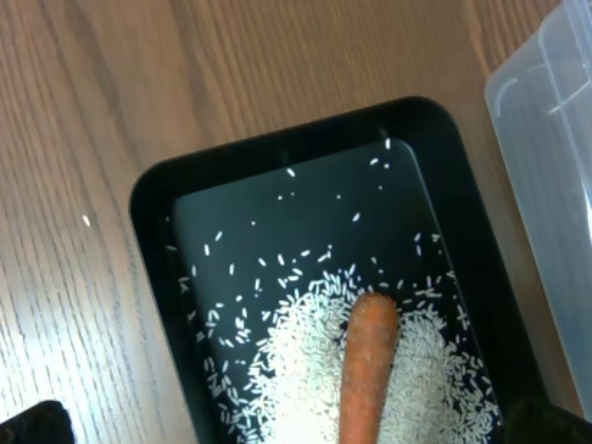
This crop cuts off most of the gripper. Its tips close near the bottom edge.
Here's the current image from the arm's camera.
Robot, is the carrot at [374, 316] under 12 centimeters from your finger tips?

no

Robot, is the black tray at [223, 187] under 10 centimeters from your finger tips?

no

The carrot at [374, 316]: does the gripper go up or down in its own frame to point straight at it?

down

